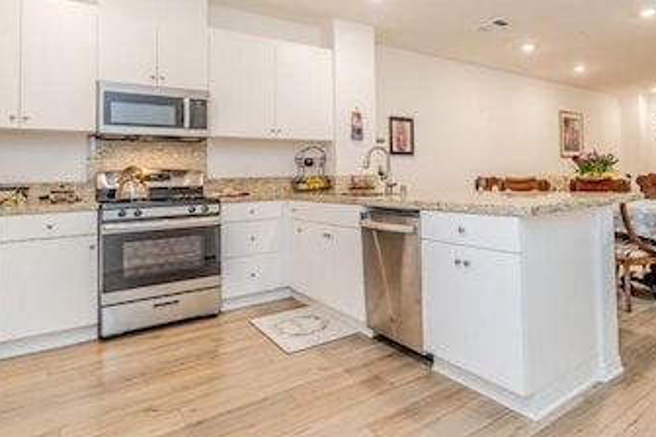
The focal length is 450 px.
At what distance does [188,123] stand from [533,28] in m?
3.44

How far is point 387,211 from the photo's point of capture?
2.66 m

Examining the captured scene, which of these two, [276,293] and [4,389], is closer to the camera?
[4,389]

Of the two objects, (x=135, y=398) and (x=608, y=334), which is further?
(x=135, y=398)

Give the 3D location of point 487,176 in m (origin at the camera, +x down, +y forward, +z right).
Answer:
(-0.61, 5.96, 2.29)

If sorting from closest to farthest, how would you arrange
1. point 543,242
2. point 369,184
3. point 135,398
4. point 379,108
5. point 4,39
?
point 543,242, point 135,398, point 4,39, point 369,184, point 379,108

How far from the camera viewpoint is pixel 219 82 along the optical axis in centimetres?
390

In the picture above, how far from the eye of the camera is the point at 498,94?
6.06m

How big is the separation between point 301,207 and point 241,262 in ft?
2.12

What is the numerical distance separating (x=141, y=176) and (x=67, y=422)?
1897 mm

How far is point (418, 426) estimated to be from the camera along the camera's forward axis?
200cm

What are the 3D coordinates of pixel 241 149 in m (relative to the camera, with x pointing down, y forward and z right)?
(-0.69, 4.40, -0.73)

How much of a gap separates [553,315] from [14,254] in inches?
123

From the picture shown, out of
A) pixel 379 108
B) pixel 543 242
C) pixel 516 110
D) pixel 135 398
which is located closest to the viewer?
pixel 543 242

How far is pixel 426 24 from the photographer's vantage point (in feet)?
13.9

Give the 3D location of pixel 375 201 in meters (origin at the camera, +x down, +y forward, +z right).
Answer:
(-0.12, 2.71, 0.32)

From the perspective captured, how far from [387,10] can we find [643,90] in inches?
259

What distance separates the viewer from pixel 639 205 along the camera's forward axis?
315 cm

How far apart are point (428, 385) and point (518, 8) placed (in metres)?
3.30

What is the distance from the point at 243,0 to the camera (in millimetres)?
3967

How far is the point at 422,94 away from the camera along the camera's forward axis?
539cm

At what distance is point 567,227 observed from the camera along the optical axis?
1.97 metres

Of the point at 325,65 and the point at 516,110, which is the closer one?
the point at 325,65
